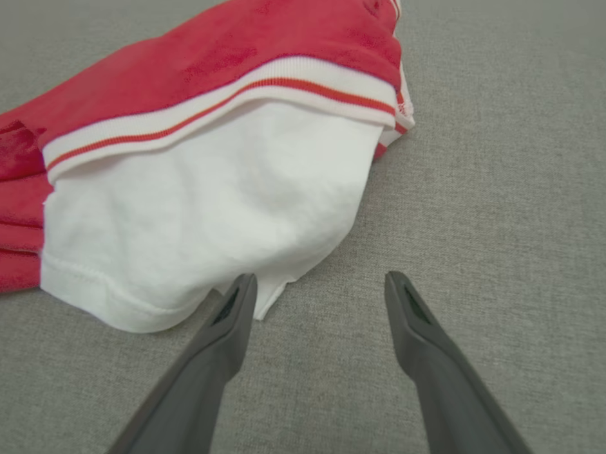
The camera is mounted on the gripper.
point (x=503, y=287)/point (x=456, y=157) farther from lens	Point (x=456, y=157)
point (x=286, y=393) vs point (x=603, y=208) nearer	Point (x=286, y=393)
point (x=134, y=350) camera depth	13.8 cm
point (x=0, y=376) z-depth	13.9 cm
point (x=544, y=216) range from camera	15.1 cm
